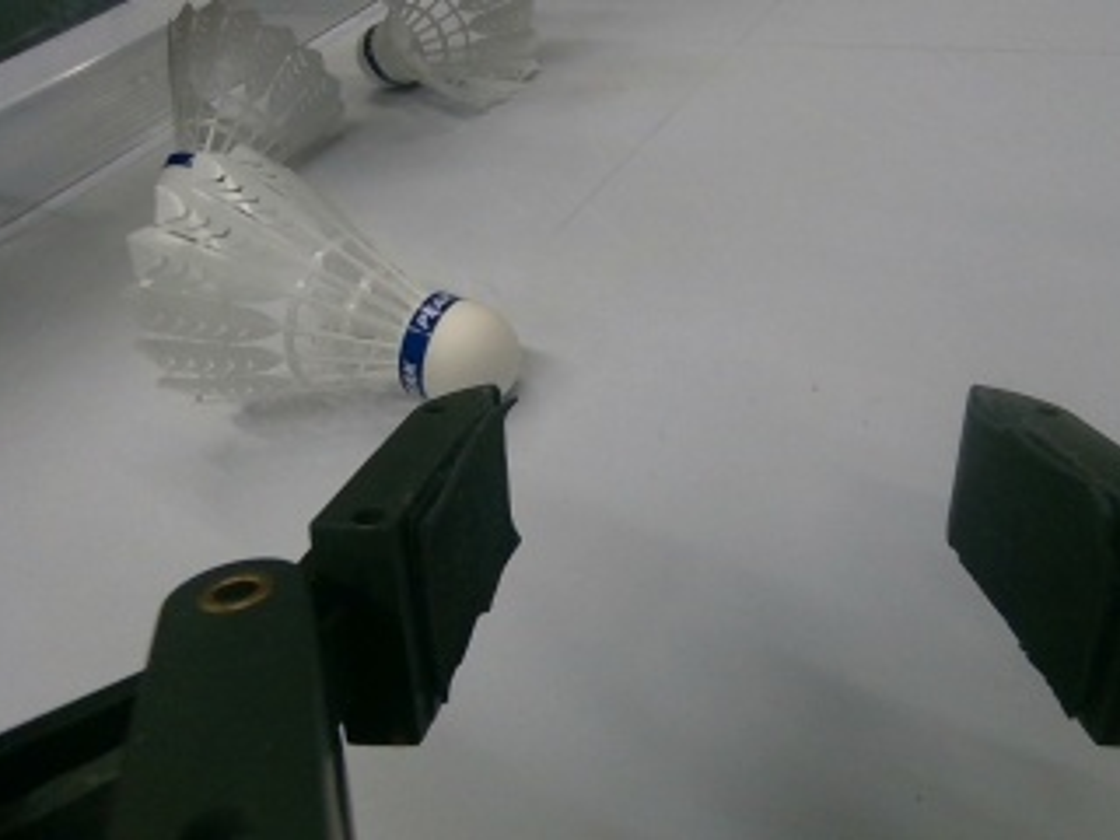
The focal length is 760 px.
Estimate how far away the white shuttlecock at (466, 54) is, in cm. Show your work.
Actual span ≈ 7.4 cm
Edges: (358, 54), (533, 54)
Apparent span = 533 - 358 = 175 px
Distance = focal length * actual span / apparent span = 760 * 7.4 / 175 = 32.1 cm
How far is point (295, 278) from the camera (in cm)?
16.6
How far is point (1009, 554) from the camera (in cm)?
9.0
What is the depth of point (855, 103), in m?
0.255
